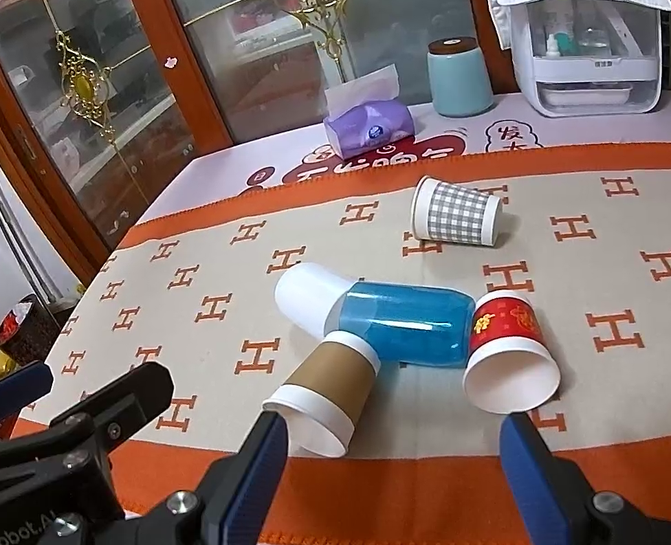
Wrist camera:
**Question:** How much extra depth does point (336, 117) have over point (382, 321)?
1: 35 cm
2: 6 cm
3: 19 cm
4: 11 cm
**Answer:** 1

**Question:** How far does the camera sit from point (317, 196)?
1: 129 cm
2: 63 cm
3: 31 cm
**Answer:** 2

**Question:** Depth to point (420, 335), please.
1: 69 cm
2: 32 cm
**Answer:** 2

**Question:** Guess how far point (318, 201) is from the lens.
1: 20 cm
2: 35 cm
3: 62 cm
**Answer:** 3

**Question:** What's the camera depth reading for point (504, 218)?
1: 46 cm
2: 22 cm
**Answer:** 1

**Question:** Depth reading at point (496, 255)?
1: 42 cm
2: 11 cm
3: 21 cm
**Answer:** 1

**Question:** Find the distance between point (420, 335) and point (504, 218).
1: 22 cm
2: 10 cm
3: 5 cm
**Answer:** 1

